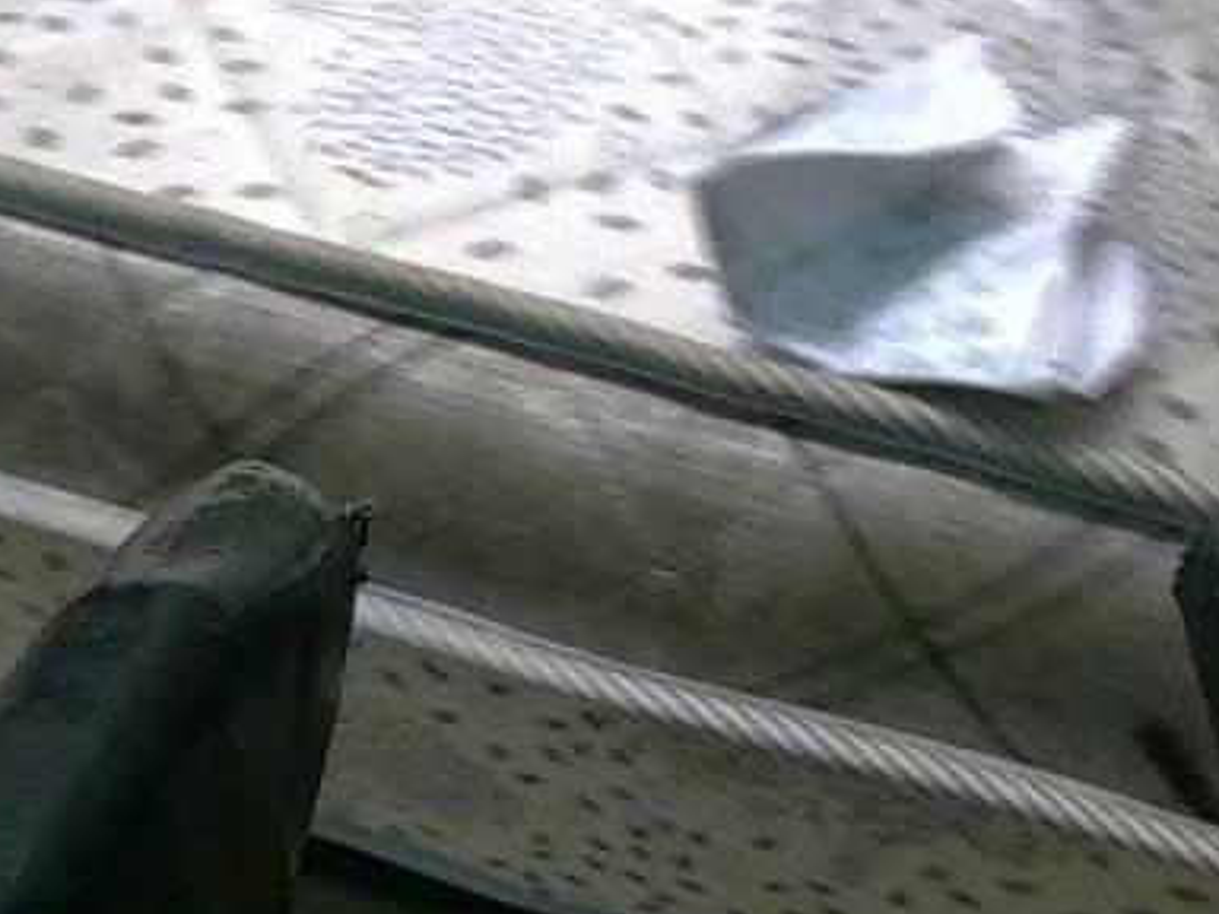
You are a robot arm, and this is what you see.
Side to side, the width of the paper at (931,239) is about 7.7 cm.
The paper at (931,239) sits 24.7 cm from the camera.
